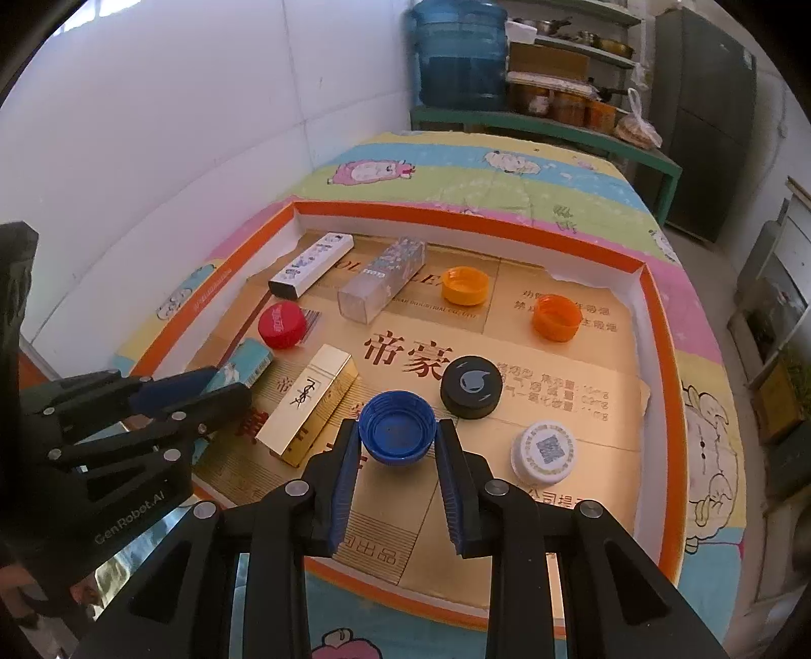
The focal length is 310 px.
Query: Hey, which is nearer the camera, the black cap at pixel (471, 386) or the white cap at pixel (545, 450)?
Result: The white cap.
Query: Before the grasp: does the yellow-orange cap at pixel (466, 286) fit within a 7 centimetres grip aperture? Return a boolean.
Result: True
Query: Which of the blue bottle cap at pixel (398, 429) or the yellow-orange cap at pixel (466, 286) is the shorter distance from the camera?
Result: The blue bottle cap.
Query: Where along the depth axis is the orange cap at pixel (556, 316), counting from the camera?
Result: Around 17.1 centimetres.
